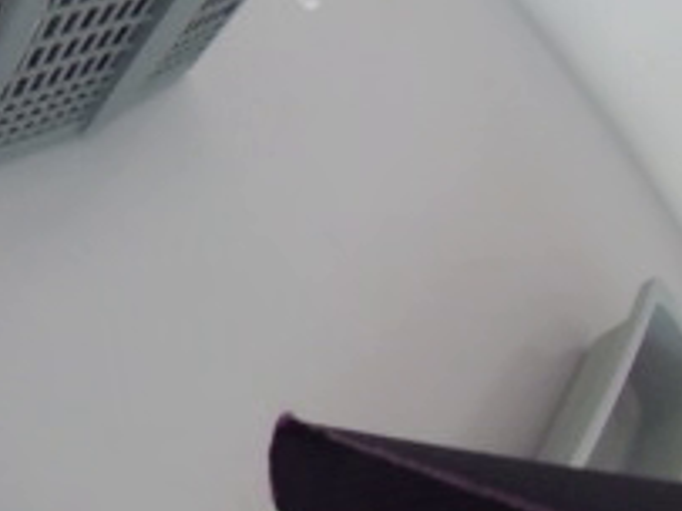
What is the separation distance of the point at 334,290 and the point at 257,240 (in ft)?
0.144

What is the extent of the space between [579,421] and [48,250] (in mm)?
267

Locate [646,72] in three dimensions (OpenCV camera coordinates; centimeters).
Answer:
(28.5, -15.3, 63.6)

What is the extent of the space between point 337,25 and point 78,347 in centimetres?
27.6

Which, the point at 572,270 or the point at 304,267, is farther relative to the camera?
the point at 572,270

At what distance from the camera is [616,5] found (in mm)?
621

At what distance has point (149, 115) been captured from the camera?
0.325 m

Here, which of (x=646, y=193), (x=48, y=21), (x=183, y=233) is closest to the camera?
(x=48, y=21)

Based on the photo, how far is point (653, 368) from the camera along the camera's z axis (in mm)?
463

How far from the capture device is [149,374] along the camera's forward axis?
0.272 meters

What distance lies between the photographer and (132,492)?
9.79 inches

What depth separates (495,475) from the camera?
72mm

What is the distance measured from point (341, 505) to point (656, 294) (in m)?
0.403

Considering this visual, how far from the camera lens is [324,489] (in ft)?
0.306

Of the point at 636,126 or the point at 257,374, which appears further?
the point at 636,126

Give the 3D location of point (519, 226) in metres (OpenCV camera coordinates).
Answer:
(0.115, -0.017, 0.478)

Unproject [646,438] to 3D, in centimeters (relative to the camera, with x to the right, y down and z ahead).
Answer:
(20.2, 11.0, 45.1)

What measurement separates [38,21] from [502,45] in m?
0.459

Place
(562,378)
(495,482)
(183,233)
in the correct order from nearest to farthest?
(495,482) → (183,233) → (562,378)

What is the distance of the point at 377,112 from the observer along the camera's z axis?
0.434 metres

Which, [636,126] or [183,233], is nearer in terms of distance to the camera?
[183,233]

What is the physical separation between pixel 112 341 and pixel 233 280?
6.5 cm

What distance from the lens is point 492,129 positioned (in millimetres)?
510
